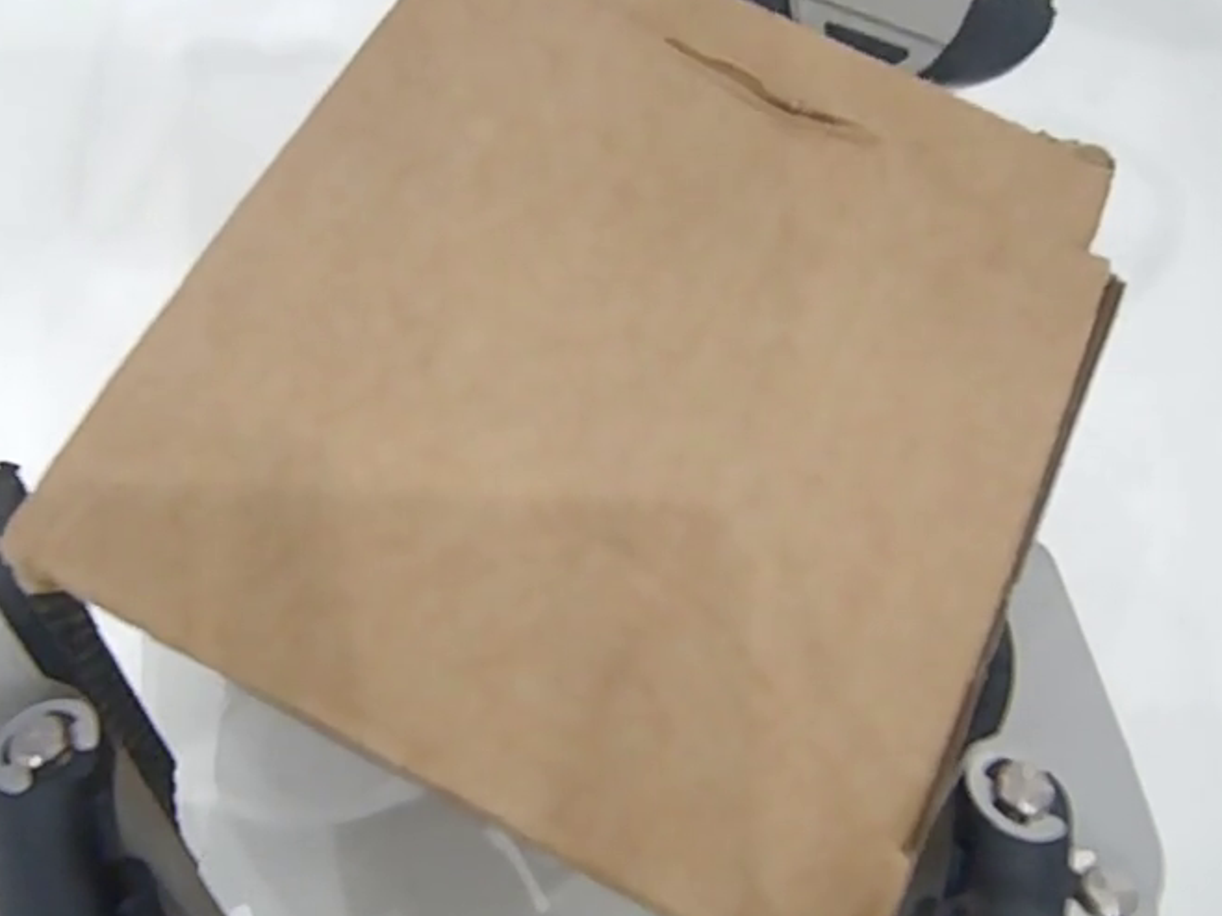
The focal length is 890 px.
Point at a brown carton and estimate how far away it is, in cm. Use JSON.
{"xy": [601, 427], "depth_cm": 8.7}
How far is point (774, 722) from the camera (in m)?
0.080
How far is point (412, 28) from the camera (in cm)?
10.1
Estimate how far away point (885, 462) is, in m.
0.088
